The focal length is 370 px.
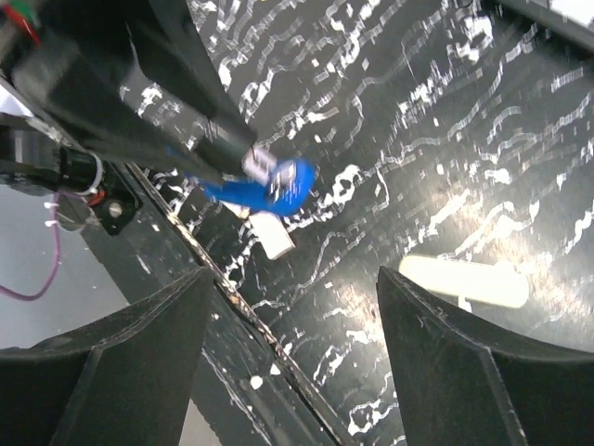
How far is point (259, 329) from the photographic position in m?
0.427

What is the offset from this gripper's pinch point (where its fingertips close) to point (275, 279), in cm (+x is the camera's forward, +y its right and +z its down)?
(27.2, -2.4, 4.1)

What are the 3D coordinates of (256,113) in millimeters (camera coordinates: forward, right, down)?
(445, -50, -138)

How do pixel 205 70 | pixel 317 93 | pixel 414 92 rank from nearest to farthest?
pixel 205 70
pixel 414 92
pixel 317 93

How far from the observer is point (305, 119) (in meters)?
0.421

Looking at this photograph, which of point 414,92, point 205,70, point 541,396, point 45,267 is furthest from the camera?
point 45,267

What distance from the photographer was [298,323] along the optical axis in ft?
1.336

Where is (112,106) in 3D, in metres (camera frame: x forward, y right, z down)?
(0.146, -0.075, -0.049)

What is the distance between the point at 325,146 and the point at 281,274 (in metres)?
0.153

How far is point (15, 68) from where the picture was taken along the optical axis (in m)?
0.125

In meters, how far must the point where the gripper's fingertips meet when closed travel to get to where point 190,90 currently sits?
0.113

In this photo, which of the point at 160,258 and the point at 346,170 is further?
the point at 160,258

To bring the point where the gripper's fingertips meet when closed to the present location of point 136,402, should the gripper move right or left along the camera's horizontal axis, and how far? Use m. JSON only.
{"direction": "left", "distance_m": 0.034}

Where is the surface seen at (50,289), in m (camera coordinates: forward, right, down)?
(0.559, -0.383, 0.097)

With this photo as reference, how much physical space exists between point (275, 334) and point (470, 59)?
1.167ft

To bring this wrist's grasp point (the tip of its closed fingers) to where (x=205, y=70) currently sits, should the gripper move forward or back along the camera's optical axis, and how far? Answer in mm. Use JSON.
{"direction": "forward", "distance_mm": 34}

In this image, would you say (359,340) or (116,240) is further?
(116,240)

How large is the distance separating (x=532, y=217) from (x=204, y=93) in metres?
0.307

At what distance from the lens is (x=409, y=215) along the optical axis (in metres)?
0.372

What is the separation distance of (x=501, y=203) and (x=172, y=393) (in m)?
0.339

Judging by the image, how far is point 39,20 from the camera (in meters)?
0.119

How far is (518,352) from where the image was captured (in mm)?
65

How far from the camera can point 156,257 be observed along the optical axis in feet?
1.601

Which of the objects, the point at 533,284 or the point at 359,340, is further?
the point at 359,340

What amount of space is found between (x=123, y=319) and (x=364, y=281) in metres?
0.317

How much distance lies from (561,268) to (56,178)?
55.6 centimetres

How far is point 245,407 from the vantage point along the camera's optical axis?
1.386 ft
